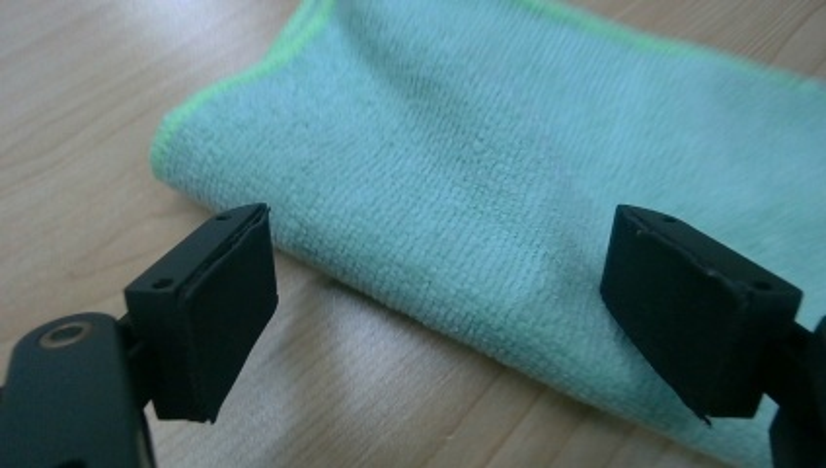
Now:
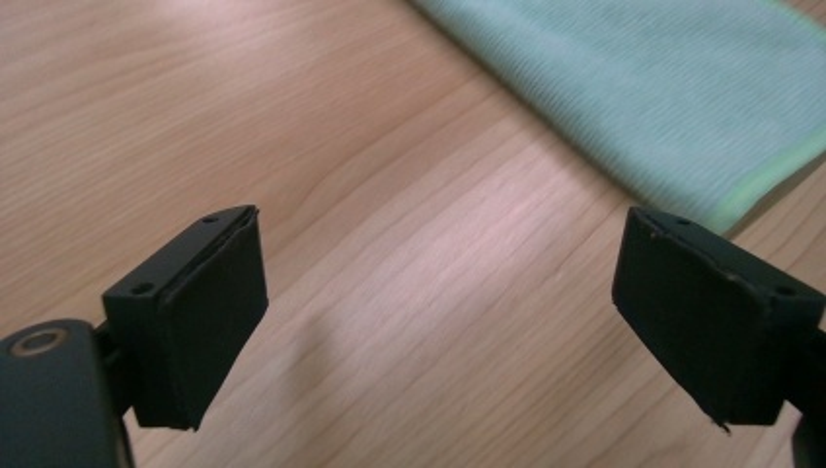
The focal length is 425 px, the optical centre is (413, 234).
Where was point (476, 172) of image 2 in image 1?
out of view
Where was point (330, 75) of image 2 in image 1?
out of view
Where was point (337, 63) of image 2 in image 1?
out of view
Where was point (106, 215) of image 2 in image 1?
out of view
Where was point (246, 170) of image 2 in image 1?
out of view
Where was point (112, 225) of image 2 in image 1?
out of view
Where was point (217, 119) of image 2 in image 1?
out of view
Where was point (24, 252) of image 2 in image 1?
out of view
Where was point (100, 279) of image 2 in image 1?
out of view
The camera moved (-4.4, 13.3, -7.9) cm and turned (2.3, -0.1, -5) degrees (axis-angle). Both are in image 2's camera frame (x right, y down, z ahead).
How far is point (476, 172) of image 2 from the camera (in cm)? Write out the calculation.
In image 1: out of view, so can't triangulate
Depth by eye: about 15.0 cm
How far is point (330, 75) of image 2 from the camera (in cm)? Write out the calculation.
In image 1: out of view, so can't triangulate
Depth by eye: about 17.1 cm
